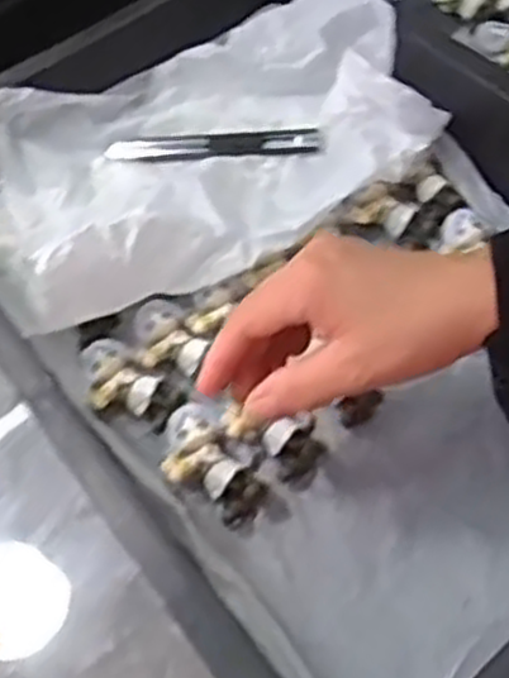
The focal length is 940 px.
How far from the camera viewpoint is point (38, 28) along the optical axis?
69.2 cm

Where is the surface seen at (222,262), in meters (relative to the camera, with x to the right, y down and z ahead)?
(-0.017, -0.042, 0.515)

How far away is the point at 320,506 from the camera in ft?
1.555

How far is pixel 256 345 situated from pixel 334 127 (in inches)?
7.50

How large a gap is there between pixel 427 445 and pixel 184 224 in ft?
0.570

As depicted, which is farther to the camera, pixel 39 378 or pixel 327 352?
pixel 39 378

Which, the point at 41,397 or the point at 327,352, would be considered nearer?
the point at 327,352

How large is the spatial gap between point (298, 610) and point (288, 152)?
264mm

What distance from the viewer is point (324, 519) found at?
470mm

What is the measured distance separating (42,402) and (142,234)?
106 millimetres

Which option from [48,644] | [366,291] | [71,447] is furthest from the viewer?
[48,644]

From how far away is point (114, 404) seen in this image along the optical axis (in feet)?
1.690

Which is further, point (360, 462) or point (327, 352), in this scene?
point (360, 462)

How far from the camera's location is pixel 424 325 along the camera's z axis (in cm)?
37.8

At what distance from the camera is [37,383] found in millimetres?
443

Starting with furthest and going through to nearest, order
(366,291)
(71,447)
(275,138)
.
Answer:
1. (275,138)
2. (71,447)
3. (366,291)

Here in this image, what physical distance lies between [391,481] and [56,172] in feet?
0.897

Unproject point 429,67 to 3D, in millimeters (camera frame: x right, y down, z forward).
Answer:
(100, -154, 515)

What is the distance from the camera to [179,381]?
513 mm

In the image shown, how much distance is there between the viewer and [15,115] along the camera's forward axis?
1.840ft

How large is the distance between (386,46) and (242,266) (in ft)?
0.513

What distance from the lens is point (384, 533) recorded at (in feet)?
1.515

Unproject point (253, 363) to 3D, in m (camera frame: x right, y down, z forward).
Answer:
(0.000, 0.010, 0.430)
